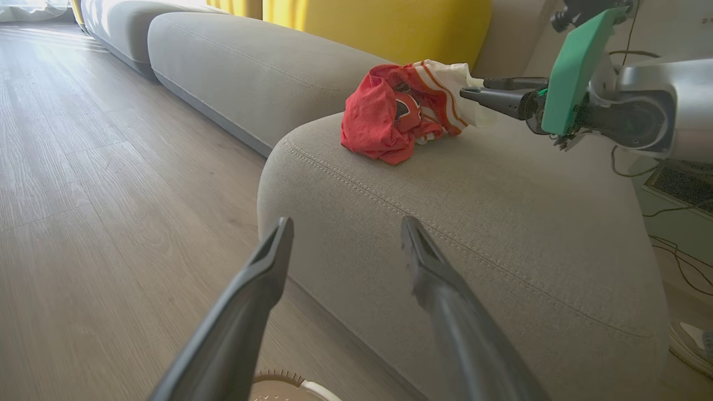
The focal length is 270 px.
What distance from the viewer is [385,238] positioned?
332 millimetres

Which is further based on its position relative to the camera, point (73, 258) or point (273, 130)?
point (273, 130)

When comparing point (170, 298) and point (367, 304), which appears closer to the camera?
point (367, 304)

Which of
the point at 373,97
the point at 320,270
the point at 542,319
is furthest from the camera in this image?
the point at 320,270

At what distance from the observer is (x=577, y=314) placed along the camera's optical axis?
0.258 m

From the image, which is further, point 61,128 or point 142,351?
point 61,128

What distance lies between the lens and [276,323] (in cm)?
52.6

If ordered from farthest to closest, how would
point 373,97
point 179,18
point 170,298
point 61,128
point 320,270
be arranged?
point 179,18 → point 61,128 → point 170,298 → point 320,270 → point 373,97

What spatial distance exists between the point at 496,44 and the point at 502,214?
1.119 meters

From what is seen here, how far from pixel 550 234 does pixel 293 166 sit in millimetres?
342

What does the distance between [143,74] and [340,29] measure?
108.4cm

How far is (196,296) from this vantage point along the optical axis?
0.545 meters

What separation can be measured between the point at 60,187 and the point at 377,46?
1169 mm

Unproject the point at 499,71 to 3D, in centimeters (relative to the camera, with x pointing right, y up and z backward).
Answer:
(62.4, 52.1, -115.0)

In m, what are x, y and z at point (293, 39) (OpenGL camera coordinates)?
(-0.218, 0.552, -0.972)

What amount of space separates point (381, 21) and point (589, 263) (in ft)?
3.723

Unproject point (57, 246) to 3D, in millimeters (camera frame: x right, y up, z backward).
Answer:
(-667, -121, -578)

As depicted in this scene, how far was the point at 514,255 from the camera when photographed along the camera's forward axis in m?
0.291

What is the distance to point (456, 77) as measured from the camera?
0.339 meters

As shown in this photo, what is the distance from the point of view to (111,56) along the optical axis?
5.656ft

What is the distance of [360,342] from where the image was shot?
445 millimetres

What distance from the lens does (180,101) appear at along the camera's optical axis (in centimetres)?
129.8

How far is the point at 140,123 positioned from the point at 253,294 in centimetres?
133.1
